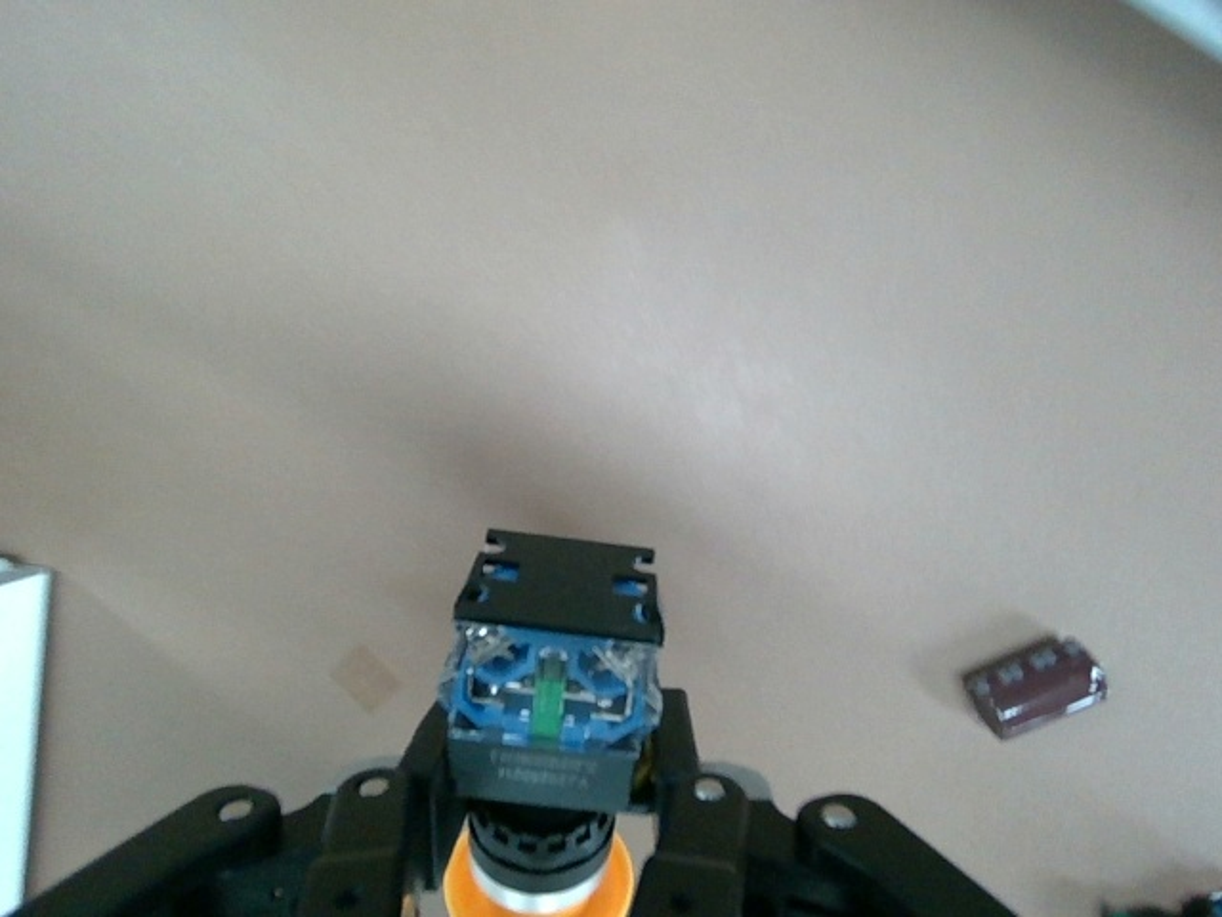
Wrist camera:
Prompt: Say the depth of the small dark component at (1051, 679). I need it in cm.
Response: 33.1 cm

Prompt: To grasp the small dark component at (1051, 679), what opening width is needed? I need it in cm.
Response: 3.4 cm

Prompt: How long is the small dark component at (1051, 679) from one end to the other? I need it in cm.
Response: 5.5 cm

